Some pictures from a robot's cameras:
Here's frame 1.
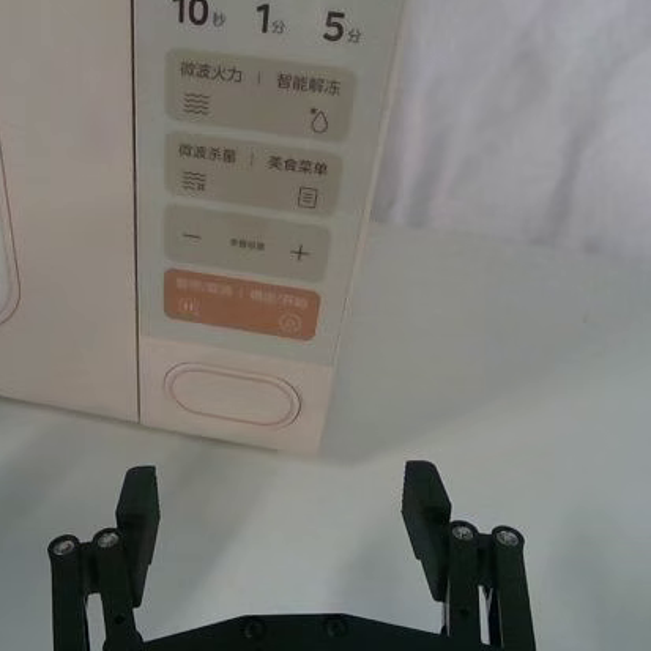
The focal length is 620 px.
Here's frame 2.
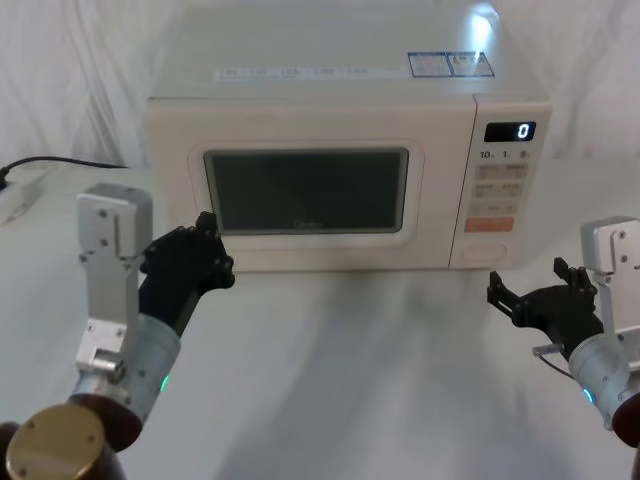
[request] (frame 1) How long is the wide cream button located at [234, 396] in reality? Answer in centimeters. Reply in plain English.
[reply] The maximum extent of the wide cream button located at [234, 396] is roughly 5.7 centimeters.
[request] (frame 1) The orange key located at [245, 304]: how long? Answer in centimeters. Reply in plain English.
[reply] End to end, the orange key located at [245, 304] spans about 5.9 centimeters.
